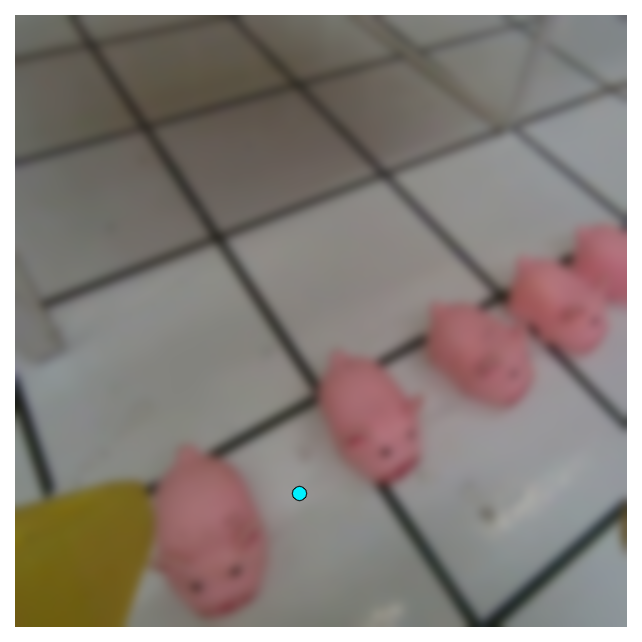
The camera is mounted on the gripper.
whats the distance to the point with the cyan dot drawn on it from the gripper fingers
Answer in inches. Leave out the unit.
3.8
